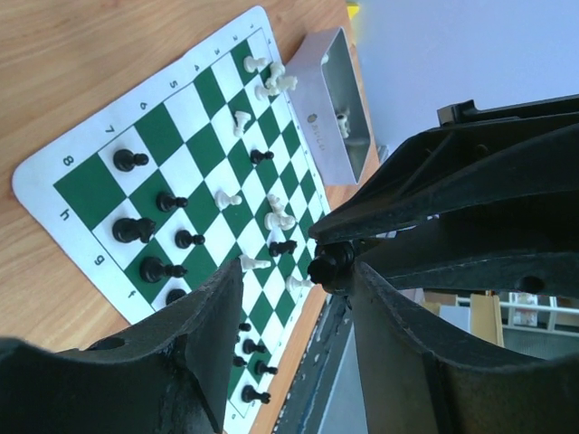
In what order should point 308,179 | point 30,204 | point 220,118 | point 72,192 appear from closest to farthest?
point 30,204 < point 72,192 < point 220,118 < point 308,179

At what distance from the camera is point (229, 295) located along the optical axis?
0.371 ft

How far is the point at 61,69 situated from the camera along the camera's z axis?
23.8cm

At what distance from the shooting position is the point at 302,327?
52.1cm

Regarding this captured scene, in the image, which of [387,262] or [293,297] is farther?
[293,297]

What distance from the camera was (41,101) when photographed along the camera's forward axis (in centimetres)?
22.8

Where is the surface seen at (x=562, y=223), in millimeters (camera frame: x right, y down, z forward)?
(99, 2, 139)

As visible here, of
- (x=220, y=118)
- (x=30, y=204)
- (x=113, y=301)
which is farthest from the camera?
(x=220, y=118)

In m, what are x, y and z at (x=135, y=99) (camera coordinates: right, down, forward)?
(-0.111, -0.084, 0.284)

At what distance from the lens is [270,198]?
44.2 centimetres

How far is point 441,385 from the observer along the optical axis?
5.5cm

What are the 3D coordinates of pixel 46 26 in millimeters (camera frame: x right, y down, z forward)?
(-142, -111, 231)

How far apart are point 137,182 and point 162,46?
0.111 metres

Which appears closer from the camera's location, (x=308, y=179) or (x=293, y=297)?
(x=293, y=297)

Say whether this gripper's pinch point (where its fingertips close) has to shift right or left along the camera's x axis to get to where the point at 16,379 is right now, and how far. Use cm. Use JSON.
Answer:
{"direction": "left", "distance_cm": 2.6}

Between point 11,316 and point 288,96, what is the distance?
1.216 ft

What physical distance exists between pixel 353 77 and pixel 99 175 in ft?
1.382

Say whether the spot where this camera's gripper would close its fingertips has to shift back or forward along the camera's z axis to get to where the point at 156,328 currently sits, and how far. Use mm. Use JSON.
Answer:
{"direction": "back", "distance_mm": 67}

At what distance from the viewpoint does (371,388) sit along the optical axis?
0.339 feet

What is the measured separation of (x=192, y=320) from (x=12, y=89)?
203 millimetres

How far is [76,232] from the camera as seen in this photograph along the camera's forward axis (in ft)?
0.804

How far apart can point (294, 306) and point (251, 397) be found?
0.436ft

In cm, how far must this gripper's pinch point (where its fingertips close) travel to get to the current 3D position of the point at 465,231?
6.9

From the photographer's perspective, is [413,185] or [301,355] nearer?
[413,185]

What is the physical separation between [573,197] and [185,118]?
280mm

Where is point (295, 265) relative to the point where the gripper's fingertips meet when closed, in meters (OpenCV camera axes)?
(0.005, 0.043, 0.352)

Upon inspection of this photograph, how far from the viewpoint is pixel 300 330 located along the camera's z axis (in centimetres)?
51.7
